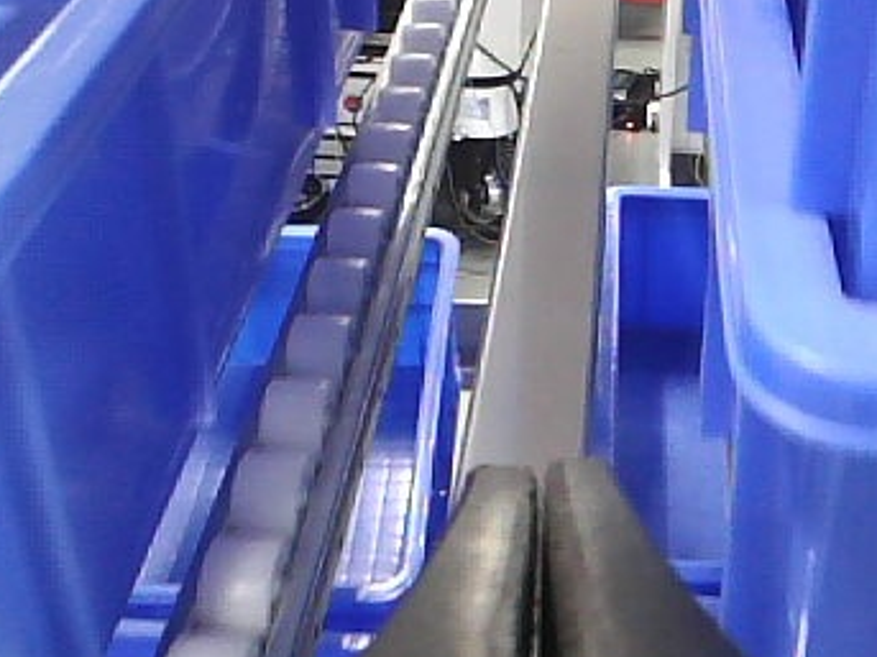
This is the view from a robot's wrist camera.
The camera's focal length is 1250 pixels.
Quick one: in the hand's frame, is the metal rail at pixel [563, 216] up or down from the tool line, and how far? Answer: 0.103 meters down
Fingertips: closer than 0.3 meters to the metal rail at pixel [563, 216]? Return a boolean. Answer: False
